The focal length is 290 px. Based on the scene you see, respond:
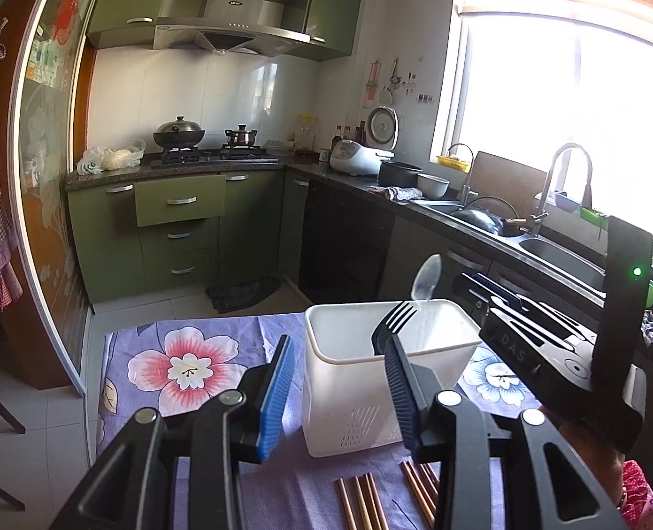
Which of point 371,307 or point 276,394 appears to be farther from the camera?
point 371,307

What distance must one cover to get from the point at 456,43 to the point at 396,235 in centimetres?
127.8

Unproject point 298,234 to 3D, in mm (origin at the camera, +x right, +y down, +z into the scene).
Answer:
(-161, -173, 1645)

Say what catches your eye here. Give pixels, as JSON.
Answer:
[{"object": "wooden chopsticks", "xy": [370, 524]}]

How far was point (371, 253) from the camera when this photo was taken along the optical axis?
1160 mm

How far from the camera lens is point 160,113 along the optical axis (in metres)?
1.503

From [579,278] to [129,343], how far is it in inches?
51.56

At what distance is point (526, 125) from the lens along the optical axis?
1055 mm

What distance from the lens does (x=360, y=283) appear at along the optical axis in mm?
1254

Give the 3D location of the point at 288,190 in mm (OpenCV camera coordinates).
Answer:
(-221, -436, 1647)

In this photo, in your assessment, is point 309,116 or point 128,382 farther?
point 309,116

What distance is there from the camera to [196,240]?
1527 millimetres

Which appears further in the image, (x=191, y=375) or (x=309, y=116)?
(x=309, y=116)

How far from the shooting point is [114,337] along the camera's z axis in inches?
13.47

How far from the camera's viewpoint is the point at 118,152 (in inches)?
48.61

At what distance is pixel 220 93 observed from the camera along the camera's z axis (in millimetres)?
1683

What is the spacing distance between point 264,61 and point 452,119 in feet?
4.613

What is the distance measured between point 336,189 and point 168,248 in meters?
0.976
